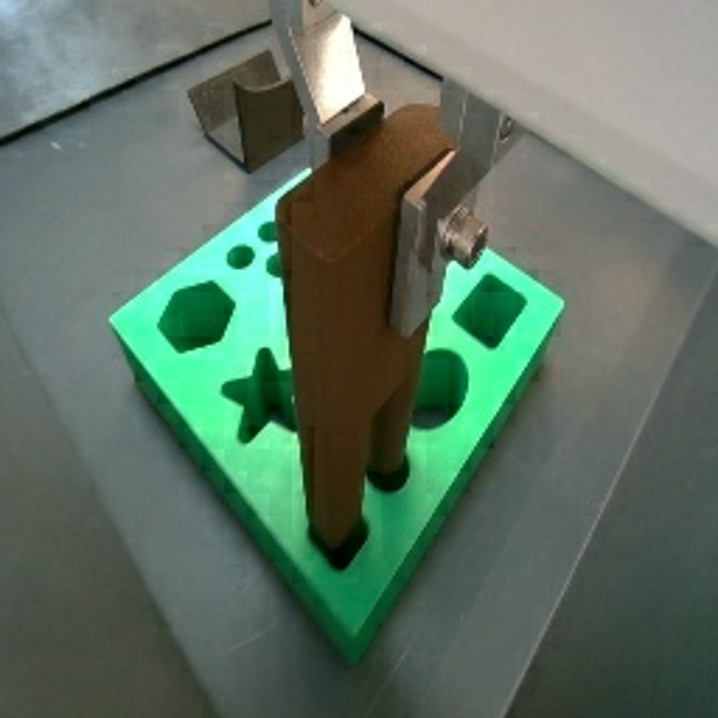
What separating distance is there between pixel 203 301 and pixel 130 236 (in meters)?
0.152

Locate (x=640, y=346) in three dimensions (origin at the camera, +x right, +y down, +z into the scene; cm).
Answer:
(24.3, -1.0, 36.4)

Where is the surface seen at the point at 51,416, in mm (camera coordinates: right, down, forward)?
(-214, 29, 311)

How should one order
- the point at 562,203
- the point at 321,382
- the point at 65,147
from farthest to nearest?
the point at 65,147
the point at 562,203
the point at 321,382

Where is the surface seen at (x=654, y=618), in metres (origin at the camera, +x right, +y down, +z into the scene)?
(0.131, 0.083, 0.187)

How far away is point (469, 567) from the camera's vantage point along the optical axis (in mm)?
272

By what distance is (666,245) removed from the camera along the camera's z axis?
0.431 meters

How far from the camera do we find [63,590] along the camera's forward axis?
0.726 ft

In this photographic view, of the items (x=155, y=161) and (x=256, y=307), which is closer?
(x=256, y=307)

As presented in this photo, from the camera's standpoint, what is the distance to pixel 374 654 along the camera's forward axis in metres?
0.247

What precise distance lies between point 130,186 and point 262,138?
0.146 m

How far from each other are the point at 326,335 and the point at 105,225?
0.403 meters

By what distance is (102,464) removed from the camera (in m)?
0.303

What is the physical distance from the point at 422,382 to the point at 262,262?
13.8 centimetres

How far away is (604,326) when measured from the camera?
374 mm

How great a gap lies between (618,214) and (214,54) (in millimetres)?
549

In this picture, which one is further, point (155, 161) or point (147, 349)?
point (155, 161)

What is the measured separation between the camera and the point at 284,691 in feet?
0.779

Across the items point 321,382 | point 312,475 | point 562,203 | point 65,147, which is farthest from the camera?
point 65,147

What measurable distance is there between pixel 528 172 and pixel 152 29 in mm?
572

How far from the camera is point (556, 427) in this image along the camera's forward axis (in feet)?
1.060

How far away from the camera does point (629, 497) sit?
274mm

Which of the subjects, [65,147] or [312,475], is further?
[65,147]
